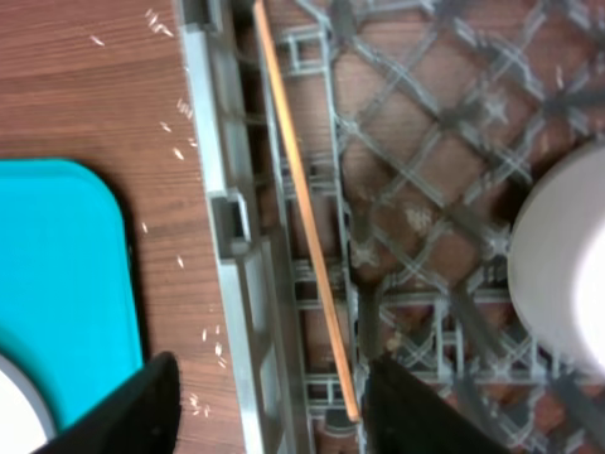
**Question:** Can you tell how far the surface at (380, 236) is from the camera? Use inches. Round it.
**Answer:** The surface at (380, 236) sits about 10 in away.

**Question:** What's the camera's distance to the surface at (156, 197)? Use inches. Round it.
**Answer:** About 11 in from the camera.

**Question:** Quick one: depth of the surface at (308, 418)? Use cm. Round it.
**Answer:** The surface at (308, 418) sits about 27 cm away.

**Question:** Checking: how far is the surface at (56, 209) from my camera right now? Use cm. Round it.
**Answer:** Looks like 29 cm.

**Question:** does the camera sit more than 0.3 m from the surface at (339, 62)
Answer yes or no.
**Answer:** no

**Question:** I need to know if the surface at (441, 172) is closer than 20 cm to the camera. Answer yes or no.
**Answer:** no

